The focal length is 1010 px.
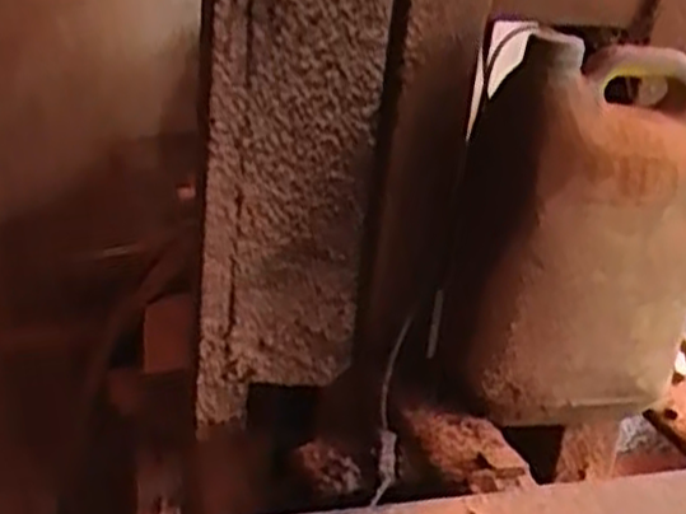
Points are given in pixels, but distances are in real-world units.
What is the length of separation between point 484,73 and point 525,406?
26.3 cm

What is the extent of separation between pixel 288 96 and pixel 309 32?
50 mm

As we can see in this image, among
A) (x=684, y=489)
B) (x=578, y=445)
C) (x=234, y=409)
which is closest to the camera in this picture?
(x=684, y=489)

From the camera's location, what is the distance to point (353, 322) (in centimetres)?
81.0

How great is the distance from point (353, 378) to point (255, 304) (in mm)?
109

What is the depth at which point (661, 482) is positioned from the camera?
0.650m

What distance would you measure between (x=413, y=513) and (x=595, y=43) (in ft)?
1.386

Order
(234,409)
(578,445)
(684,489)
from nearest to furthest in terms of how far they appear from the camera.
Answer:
(684,489), (234,409), (578,445)

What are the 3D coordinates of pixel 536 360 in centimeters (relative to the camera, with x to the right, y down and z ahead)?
(14.5, 7.8, 75.4)

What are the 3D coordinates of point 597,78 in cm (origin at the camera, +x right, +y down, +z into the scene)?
(19.0, -13.3, 75.2)

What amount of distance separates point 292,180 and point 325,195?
1.17 inches

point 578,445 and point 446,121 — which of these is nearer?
point 446,121

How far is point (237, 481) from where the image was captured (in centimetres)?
88.1

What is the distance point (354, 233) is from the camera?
786 millimetres

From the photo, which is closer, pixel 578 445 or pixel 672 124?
pixel 672 124

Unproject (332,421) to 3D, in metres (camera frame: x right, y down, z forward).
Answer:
(-0.009, 0.140, 0.852)

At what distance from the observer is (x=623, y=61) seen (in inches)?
30.13

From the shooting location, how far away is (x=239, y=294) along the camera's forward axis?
2.531ft

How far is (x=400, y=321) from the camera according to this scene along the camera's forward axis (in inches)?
32.83

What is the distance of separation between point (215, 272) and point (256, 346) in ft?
0.230

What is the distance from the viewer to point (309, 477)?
28.30 inches

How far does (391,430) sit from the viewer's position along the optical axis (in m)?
0.748

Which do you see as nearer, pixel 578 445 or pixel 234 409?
pixel 234 409
